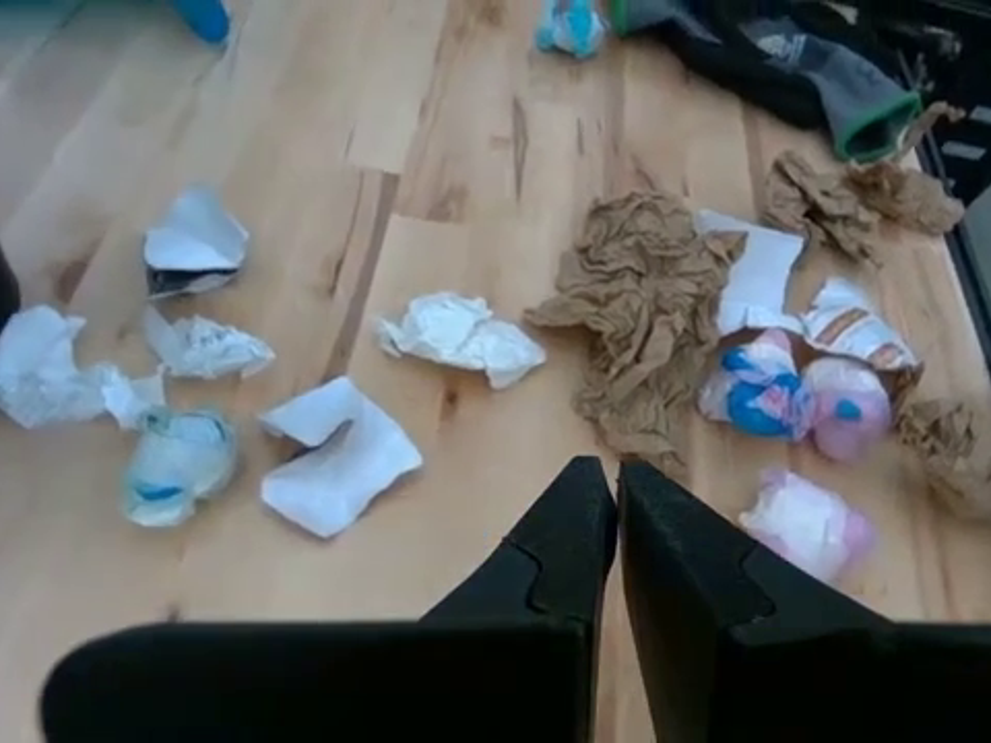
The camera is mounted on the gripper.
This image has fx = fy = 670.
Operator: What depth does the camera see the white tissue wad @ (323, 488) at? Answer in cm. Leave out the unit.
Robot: 28
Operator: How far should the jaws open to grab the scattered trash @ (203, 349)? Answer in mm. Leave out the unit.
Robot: 25
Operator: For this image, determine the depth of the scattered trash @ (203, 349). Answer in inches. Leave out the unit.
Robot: 11
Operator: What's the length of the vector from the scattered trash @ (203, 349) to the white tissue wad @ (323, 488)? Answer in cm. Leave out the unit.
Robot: 8
